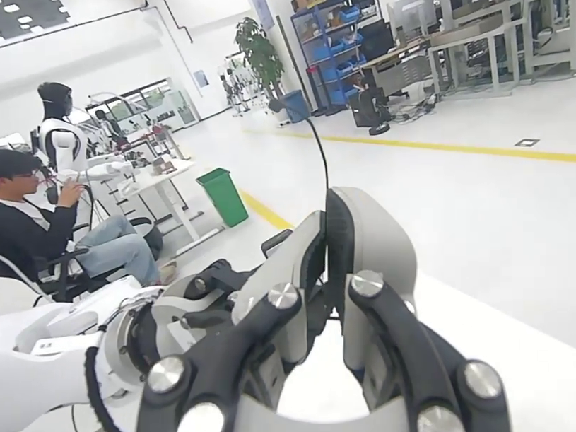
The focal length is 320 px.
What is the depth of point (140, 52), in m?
5.798
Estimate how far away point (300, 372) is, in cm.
46.7
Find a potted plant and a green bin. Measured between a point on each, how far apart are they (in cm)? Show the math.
Potted plant: pixel (257, 50), depth ≈ 506.9 cm
Green bin: pixel (223, 196), depth ≈ 262.4 cm
Gap across the image ≈ 245.3 cm
Depth gap = 506.9 - 262.4 = 244.5 cm
Total distance = sqrt(gap across the image^2 + depth gap^2) = sqrt(245.3^2 + 244.5^2) = 346.3 cm
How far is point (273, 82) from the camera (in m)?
5.313
